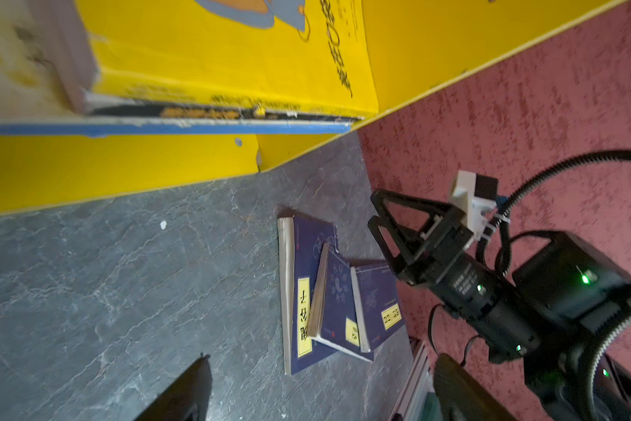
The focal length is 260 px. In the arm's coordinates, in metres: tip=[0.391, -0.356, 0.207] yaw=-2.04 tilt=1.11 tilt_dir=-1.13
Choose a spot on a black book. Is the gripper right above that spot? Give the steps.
Black book: at (205, 111)
Going straight down, the gripper lands at: (136, 342)
Gap right in the image ≈ -0.039 m, ignoring height (the point only appears right of the landing spot because of the viewpoint)
Gap up in the image ≈ 0.102 m
Image right, in the arm's axes = (cos(yaw), sin(yaw)) = (cos(-2.04), sin(-2.04)) = (-0.452, -0.892)
Image up, in the arm's axes = (-sin(yaw), cos(yaw)) = (0.892, -0.452)
Move = gap right × image right + gap up × image up = -0.039 × (-0.452, -0.892) + 0.102 × (0.892, -0.452) = (0.109, -0.011) m
Goal = tip + move = (0.391, -0.356) + (0.109, -0.011) = (0.500, -0.367) m
Length of the move = √(0.109² + (-0.011)²) = 0.110 m
Lined up (within 0.02 m)? 0.110 ≥ 0.02, so no
